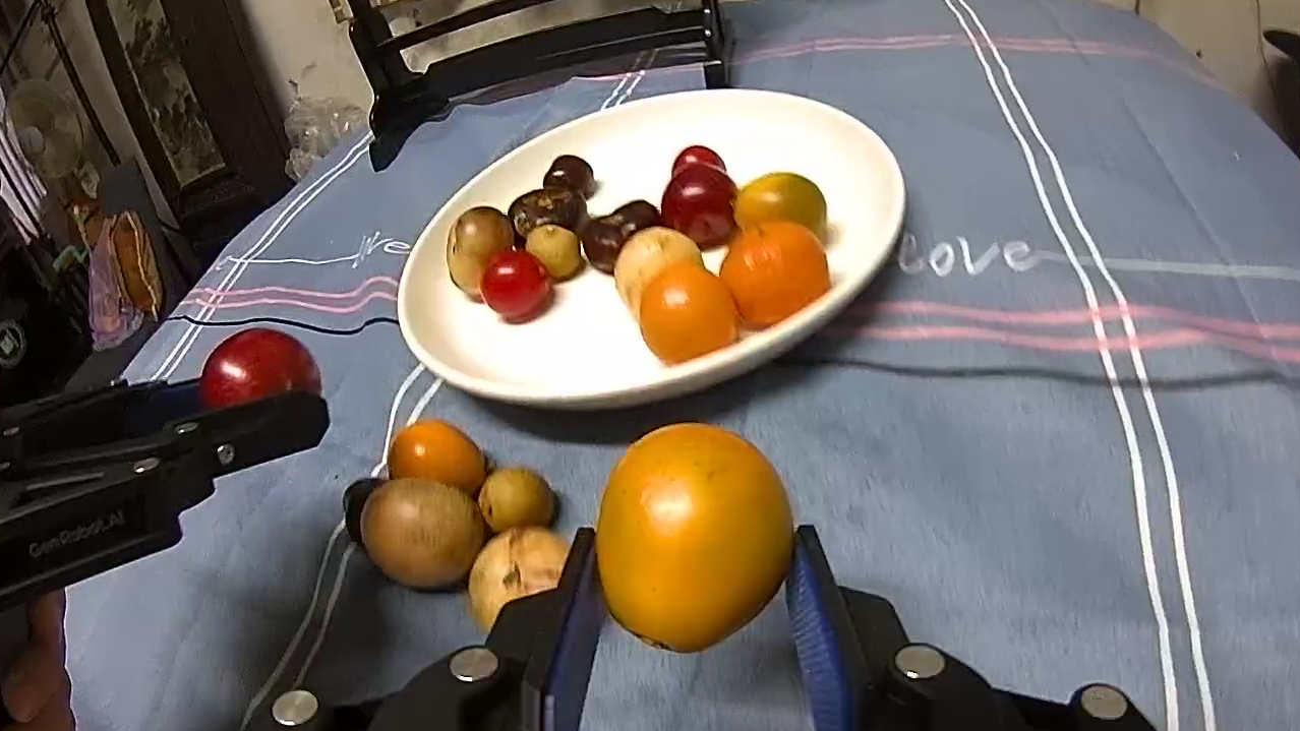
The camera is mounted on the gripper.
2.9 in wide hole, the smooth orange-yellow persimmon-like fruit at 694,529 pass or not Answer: Yes.
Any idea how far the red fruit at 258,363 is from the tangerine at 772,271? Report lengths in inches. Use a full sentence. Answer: The Euclidean distance from the red fruit at 258,363 to the tangerine at 772,271 measures 7.1 in.
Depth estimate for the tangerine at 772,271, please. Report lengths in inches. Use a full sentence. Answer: The tangerine at 772,271 lies at roughly 9.1 in from the camera.
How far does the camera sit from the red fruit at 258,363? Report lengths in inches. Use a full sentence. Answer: The picture puts the red fruit at 258,363 at a depth of 6.0 in.
